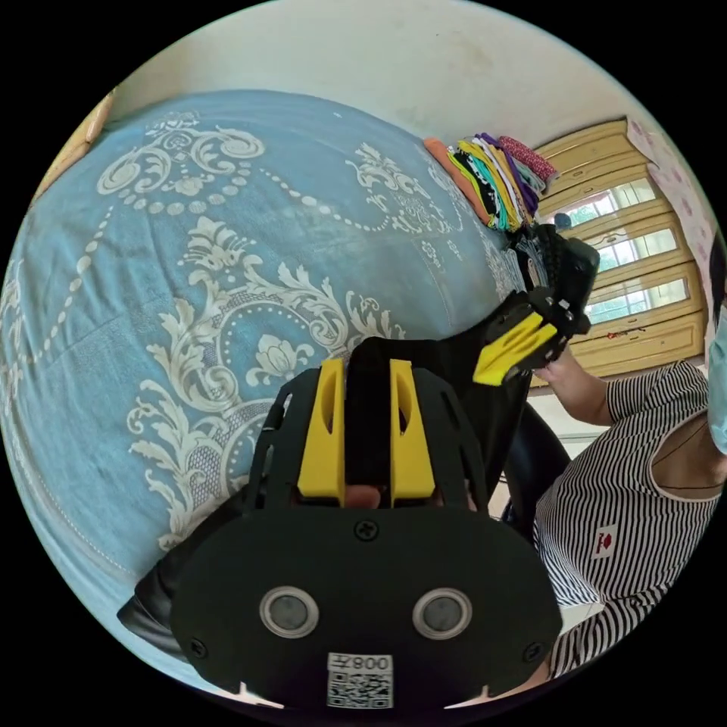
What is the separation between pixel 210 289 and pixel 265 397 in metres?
0.108

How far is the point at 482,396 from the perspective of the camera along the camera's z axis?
0.336 meters

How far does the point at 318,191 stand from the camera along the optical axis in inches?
9.08

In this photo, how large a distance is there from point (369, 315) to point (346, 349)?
0.055m

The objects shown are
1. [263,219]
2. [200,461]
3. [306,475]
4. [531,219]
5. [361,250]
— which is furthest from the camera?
[531,219]

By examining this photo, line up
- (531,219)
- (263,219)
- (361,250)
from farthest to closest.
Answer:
(531,219) → (361,250) → (263,219)

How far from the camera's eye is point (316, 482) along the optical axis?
6.3 cm

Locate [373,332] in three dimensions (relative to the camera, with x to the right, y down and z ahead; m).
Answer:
(0.007, -0.045, 0.243)

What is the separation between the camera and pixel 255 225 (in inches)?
7.00

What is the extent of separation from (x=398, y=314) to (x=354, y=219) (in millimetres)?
154

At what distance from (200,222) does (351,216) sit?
196 millimetres

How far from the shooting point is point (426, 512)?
50mm

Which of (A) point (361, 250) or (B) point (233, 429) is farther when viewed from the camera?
(A) point (361, 250)

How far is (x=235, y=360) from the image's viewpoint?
0.513ft

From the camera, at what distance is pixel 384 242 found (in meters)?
0.284

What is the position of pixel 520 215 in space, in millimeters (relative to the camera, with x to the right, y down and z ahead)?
(567, -574, 540)

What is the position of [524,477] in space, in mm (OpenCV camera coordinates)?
(430, 291, 447)

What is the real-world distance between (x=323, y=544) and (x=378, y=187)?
1.532 ft

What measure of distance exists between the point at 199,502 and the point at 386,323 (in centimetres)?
26.4

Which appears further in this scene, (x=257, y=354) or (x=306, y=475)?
(x=257, y=354)

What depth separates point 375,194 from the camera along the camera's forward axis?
30.0 cm

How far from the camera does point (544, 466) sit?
0.415m

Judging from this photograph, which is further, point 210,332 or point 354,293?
point 354,293
